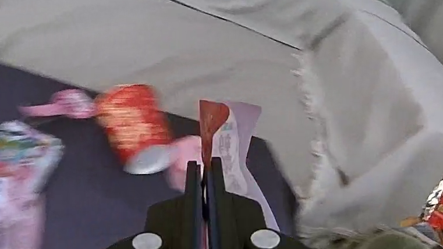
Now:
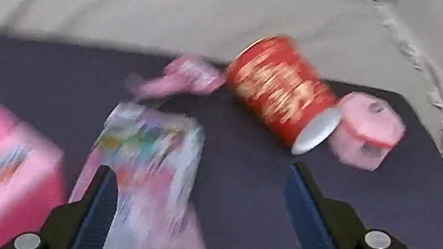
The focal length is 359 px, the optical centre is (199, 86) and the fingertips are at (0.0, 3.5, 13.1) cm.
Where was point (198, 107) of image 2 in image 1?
[71, 129]
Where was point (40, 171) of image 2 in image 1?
out of view
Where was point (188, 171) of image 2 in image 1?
[45, 172]
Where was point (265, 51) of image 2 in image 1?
[122, 96]
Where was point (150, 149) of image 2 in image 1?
[24, 152]
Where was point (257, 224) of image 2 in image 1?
[82, 216]
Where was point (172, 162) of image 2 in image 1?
[36, 164]
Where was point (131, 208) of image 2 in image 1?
out of view
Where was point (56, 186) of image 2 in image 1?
out of view
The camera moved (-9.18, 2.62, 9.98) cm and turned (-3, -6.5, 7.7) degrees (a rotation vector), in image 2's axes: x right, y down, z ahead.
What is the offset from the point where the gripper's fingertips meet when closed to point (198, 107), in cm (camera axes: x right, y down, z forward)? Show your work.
Match in image 1: (71, 129)
Lens distortion: too large to triangulate
Depth by eye ~ 29.7 cm
Right of the camera = (x - centre x) * depth / focal length = (198 - 199) * 29.7 / 359 = -0.1 cm
Down from the camera = (y - centre y) * depth / focal length = (107 - 86) * 29.7 / 359 = 1.7 cm
From the fingertips = (right, down, depth) - fingertips = (-0.1, 1.7, 29.7) - (0.0, 3.5, 13.1) = (-0.1, -1.8, 16.6) cm
Would closing now pinch that exact spot? no
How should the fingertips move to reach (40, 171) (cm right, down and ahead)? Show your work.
Match in image 1: out of view, so can't triangulate
Depth by eye ~ 15.8 cm
Right of the camera ~ -7.7 cm
Down from the camera ~ 4.1 cm
From the fingertips = (right, down, depth) - fingertips = (-7.7, 4.1, 15.8) - (0.0, 3.5, 13.1) = (-7.7, 0.6, 2.7) cm
Would closing now pinch that exact spot? no
